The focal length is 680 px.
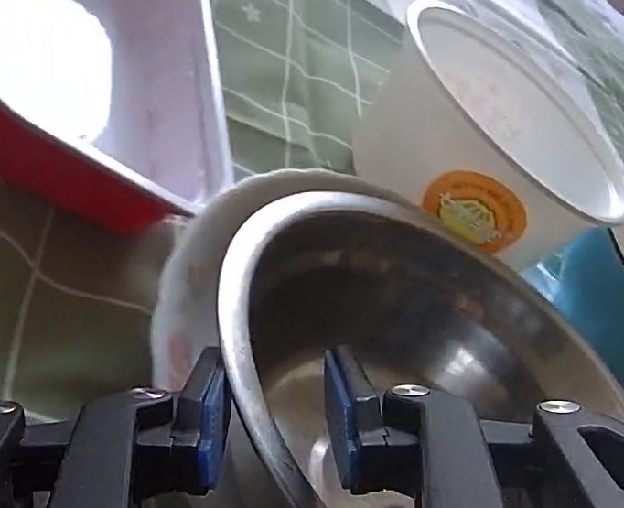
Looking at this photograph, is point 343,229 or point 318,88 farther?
point 318,88

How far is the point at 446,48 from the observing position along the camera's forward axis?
361mm

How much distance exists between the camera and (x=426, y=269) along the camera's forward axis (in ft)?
0.74

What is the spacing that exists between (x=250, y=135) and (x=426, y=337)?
13.4cm

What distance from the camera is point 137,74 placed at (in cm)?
28.4

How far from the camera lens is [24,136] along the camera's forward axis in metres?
0.18

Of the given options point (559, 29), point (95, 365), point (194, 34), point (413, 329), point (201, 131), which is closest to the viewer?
point (95, 365)

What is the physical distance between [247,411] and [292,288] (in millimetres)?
75

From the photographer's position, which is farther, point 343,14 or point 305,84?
point 343,14

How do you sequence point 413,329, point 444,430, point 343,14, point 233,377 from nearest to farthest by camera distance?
point 444,430
point 233,377
point 413,329
point 343,14

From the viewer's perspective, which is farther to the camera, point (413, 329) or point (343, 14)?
point (343, 14)

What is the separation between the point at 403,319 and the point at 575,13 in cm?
92.9

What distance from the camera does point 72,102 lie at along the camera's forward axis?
244 millimetres

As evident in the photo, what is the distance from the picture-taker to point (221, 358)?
0.13 m

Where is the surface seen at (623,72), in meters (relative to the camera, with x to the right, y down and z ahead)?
(0.465, -0.259, 0.915)

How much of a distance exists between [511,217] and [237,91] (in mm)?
144

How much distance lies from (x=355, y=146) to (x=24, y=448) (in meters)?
0.27

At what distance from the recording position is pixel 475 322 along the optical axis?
0.23 meters

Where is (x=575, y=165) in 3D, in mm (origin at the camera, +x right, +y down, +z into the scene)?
(148, -48, 363)

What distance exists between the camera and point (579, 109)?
14.53 inches

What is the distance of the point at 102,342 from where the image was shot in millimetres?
197

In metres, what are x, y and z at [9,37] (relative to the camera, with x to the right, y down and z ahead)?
(-0.109, -0.077, 0.221)

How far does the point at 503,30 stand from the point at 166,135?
0.51m
